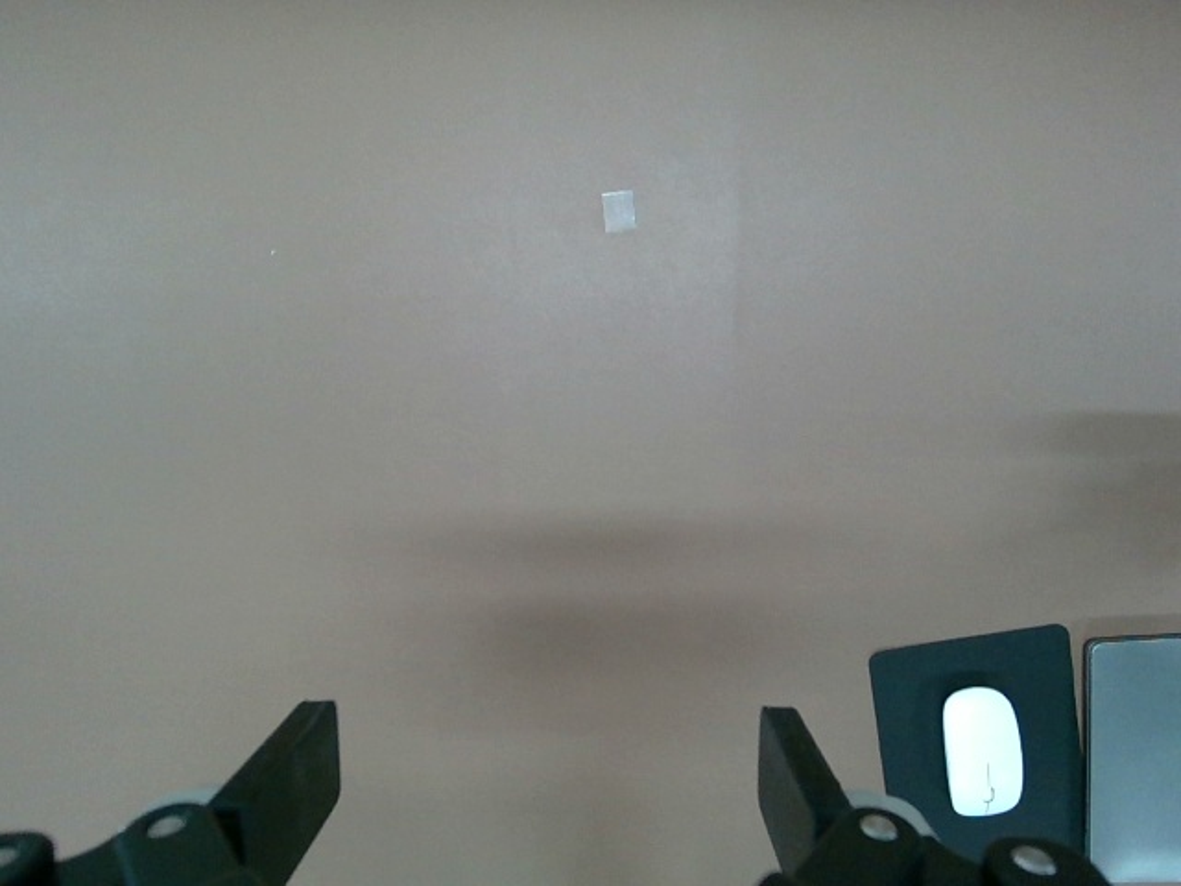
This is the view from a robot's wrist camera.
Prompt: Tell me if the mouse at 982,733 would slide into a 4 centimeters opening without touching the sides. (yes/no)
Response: No.

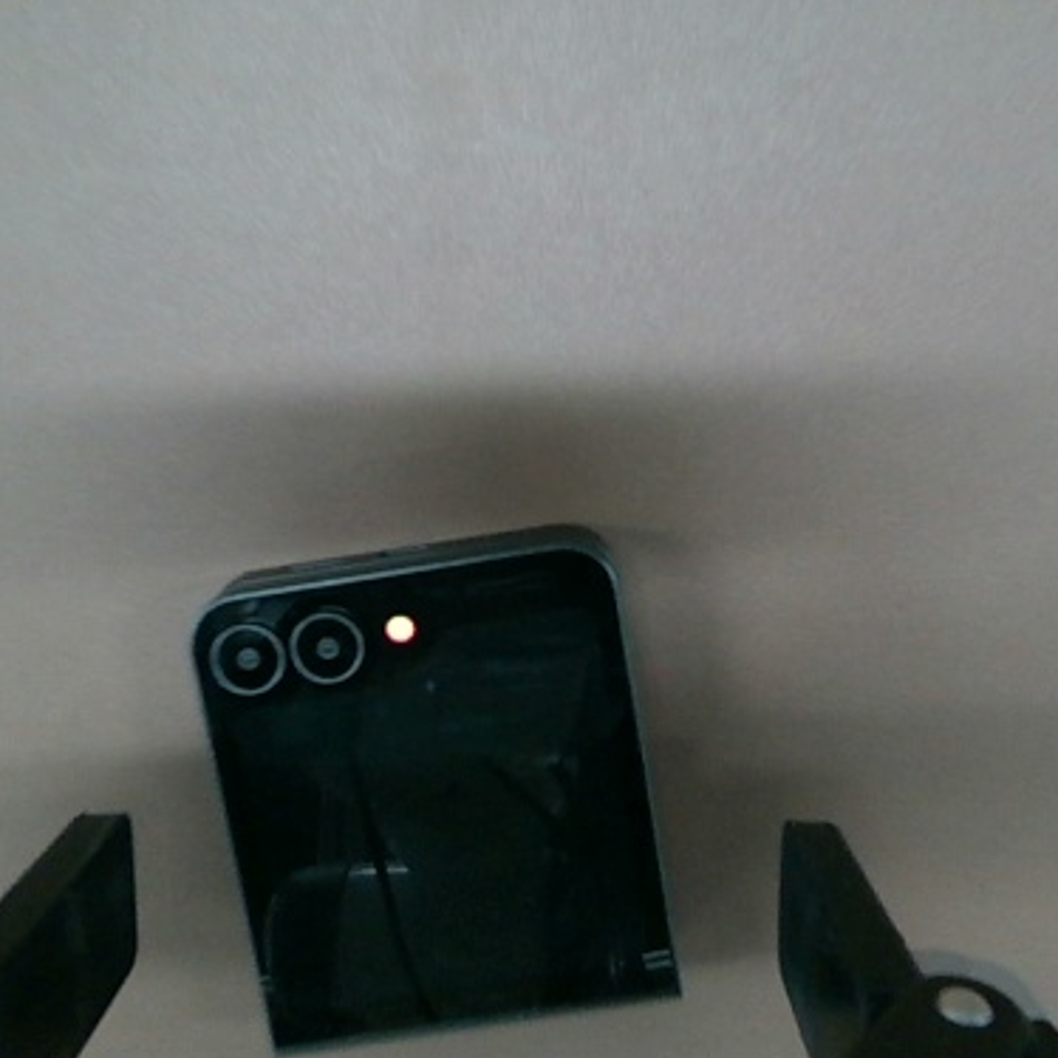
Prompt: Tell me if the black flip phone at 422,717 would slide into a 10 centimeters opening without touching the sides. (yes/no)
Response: Yes.

